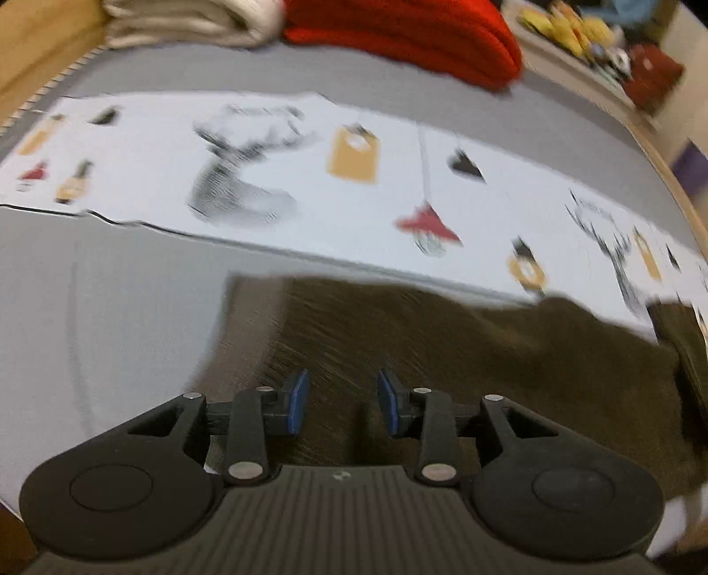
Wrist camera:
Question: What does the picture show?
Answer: A black gripper with blue-tipped fingers is above a dark olive-brown garment on a grey surface, with a printed white cloth and folded fabrics behind it.

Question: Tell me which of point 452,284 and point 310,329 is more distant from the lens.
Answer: Point 452,284.

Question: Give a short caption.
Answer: A robot gripper hovers over a dark garment beside a deer-print cloth.

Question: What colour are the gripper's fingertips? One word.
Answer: Blue

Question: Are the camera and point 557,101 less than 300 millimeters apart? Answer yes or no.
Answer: No.

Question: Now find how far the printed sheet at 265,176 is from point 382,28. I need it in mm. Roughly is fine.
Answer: 522 millimeters.

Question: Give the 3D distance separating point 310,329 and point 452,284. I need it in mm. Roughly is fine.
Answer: 174 millimeters.

